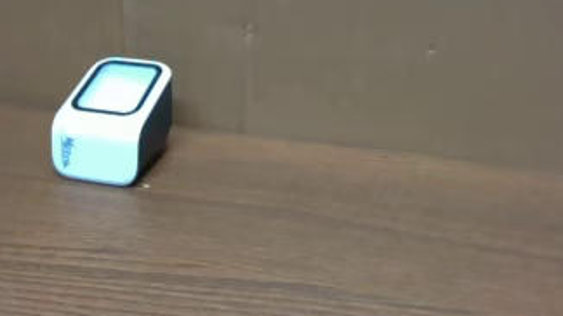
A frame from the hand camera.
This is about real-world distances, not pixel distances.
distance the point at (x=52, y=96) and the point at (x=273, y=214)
~0.367 metres
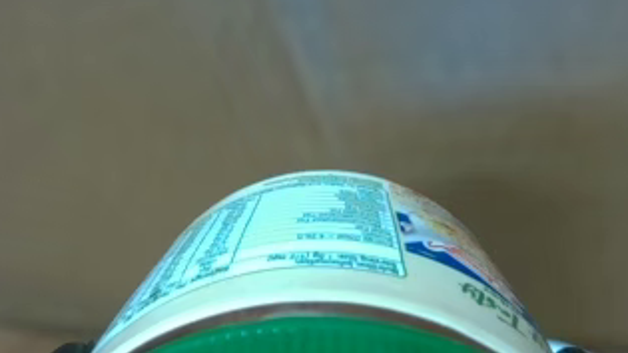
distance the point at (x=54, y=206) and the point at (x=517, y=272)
~0.193 metres
